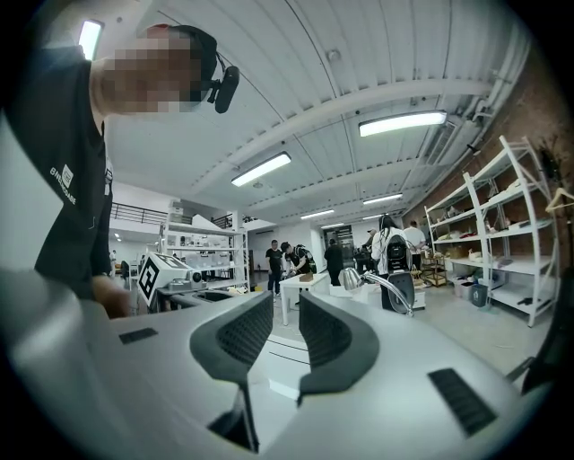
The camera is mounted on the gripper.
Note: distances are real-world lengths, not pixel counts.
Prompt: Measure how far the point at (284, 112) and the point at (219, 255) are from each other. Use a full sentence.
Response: The segment joining the point at (284, 112) and the point at (219, 255) has a length of 3.01m.

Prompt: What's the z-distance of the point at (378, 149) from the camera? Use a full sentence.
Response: From where the picture was taken, the point at (378, 149) is about 2.06m away.

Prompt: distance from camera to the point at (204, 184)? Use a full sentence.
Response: The camera is separated from the point at (204, 184) by 2.46m.

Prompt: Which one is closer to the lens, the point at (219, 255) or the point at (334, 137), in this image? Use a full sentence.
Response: The point at (219, 255) and the point at (334, 137) differ in depth, and the closer of them is the point at (334, 137).

